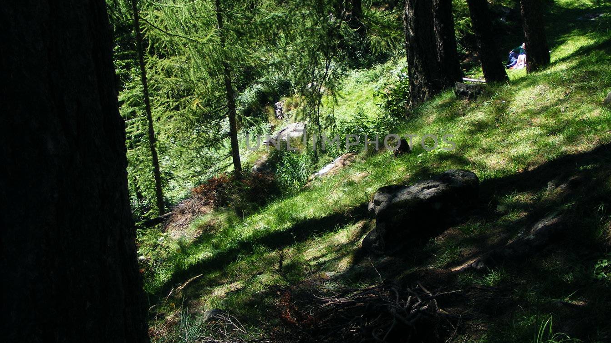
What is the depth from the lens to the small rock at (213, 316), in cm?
520.7
